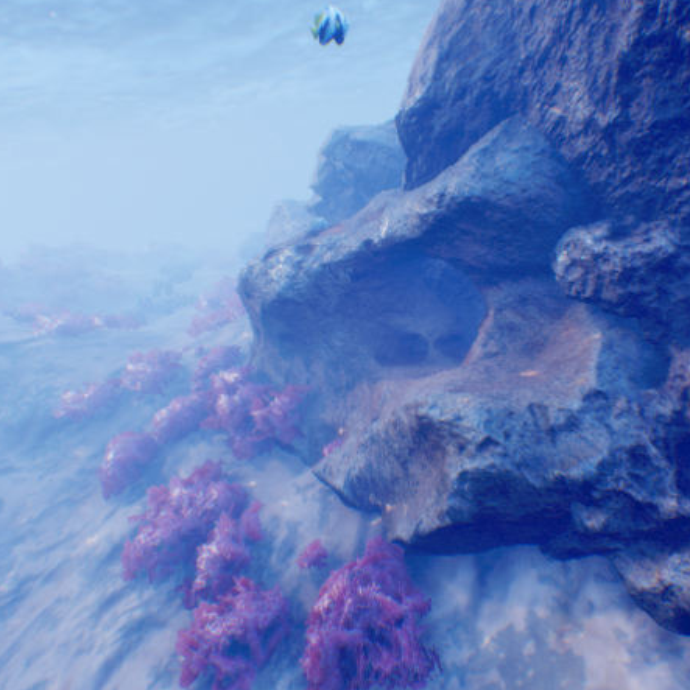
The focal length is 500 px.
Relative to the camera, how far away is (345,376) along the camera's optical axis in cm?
948

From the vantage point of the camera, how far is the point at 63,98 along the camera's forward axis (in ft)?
113

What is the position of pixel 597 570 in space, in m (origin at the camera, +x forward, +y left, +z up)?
(5.49, -2.72, -2.38)

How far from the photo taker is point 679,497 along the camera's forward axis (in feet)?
15.6

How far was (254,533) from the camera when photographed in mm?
7835

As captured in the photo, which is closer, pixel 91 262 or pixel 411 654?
pixel 411 654

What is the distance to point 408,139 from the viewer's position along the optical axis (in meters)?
8.17

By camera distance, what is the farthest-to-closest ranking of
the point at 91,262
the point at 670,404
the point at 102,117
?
the point at 102,117 > the point at 91,262 > the point at 670,404

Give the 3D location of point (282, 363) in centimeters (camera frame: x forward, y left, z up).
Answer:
(1035, 125, -32)

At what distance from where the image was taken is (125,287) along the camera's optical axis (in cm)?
2723

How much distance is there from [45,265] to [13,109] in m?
19.2

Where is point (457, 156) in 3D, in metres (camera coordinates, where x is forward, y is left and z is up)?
(7.84, -1.86, 3.13)

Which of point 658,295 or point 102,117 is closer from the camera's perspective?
point 658,295

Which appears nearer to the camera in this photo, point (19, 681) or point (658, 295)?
point (658, 295)

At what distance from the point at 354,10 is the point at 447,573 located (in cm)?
2850

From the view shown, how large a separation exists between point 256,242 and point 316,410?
78.5 ft

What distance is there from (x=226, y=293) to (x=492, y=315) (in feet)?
49.8

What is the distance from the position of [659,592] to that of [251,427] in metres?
7.00

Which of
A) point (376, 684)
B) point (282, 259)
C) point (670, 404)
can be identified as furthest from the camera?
point (282, 259)

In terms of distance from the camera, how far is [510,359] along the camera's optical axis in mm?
7041

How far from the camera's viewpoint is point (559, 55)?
5832 mm

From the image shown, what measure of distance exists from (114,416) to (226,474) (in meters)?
4.76

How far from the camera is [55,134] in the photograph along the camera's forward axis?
47.2 meters
